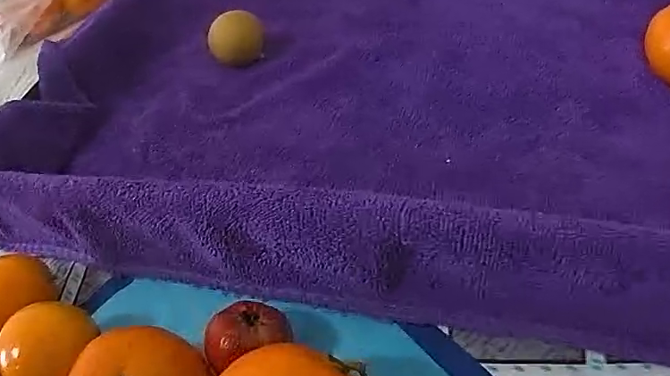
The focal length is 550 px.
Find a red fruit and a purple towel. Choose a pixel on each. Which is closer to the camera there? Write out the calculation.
Red fruit: at (238, 329), depth ≈ 13.7 cm
Purple towel: at (452, 135), depth ≈ 18.3 cm
Comparison: 13.7 < 18.3
Closer to the camera: red fruit
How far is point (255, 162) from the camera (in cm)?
19.6
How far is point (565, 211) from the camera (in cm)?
15.2
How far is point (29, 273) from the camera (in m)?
0.166
